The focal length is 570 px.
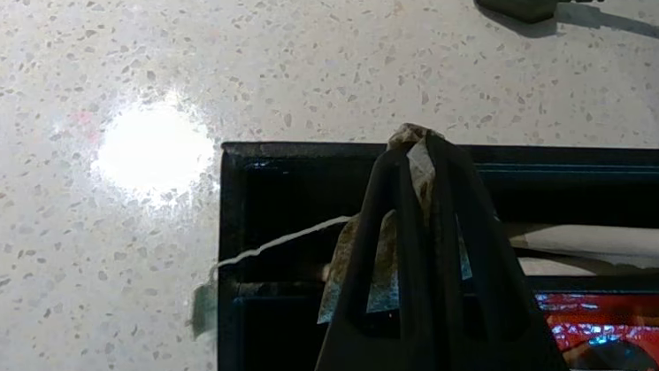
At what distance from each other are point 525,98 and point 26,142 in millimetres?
217

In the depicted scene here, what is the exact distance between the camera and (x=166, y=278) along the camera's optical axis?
23.3cm

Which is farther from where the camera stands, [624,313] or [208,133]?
[208,133]

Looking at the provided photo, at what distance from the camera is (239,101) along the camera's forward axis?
0.248m

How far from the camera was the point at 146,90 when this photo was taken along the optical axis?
24.8cm

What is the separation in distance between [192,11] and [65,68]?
5.9cm

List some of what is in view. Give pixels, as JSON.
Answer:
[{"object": "tea bag", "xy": [386, 253]}]

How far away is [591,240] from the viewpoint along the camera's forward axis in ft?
0.583

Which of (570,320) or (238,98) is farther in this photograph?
(238,98)

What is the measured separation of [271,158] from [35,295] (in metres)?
0.138

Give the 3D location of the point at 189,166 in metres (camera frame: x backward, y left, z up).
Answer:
(-0.242, 0.058, 0.008)

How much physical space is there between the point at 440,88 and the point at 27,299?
7.54 inches

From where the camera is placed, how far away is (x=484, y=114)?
0.254 meters

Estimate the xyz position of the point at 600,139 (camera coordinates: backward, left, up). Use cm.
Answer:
(-25.6, -12.6, 2.2)

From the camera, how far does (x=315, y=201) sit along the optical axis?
0.515ft

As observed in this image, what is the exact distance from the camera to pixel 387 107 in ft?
0.826

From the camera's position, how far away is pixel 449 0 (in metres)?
0.264
